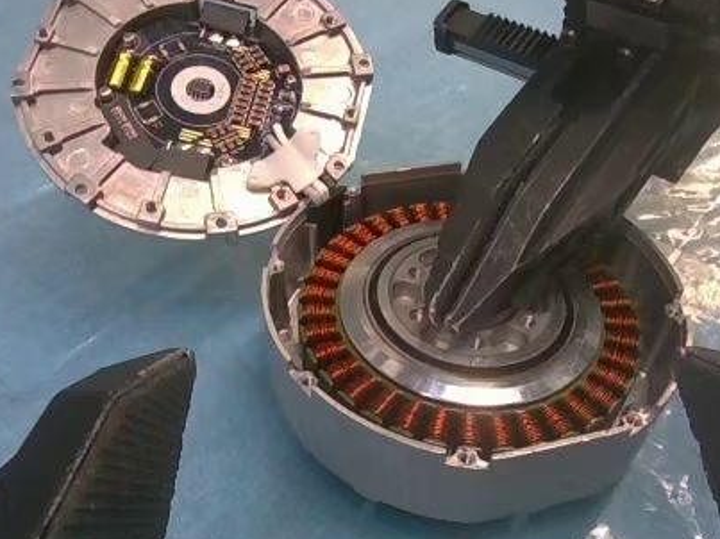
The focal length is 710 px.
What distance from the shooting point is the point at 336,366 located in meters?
0.148

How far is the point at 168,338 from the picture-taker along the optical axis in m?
0.194

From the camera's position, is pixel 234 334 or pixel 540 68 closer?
pixel 540 68

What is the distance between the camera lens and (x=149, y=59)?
0.613ft

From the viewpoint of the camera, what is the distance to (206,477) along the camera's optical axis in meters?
0.161

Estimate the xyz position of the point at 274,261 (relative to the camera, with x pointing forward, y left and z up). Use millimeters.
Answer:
(161, 19, 2)

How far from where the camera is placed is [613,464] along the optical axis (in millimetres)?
140

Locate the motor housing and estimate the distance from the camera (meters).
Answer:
(470, 357), 0.148 meters

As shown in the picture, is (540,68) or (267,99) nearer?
(540,68)

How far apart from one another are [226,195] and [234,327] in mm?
43

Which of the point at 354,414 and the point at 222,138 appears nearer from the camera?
the point at 354,414

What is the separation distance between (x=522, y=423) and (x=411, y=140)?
156mm

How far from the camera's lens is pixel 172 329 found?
0.196 metres

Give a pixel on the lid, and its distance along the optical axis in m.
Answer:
(197,88), 0.186 m

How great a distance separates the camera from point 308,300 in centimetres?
16.1

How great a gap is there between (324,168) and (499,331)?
59mm

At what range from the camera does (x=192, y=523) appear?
15.2 centimetres

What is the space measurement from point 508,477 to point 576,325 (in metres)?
0.040

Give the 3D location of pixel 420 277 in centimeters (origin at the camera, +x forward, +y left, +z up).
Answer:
(16.3, -1.4, -0.2)
